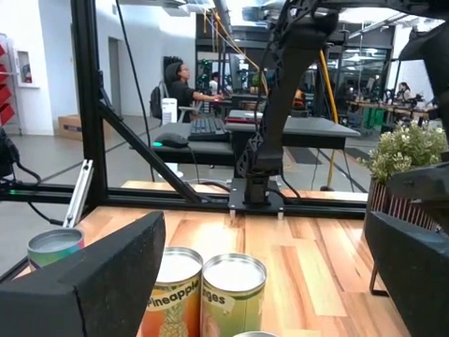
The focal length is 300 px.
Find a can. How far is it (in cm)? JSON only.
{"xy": [235, 272], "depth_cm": 31.5}
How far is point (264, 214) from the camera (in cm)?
67.7
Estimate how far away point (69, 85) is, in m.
4.888
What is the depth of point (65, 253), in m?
0.372
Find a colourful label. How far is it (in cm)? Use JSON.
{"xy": [232, 312], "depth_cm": 29.2}
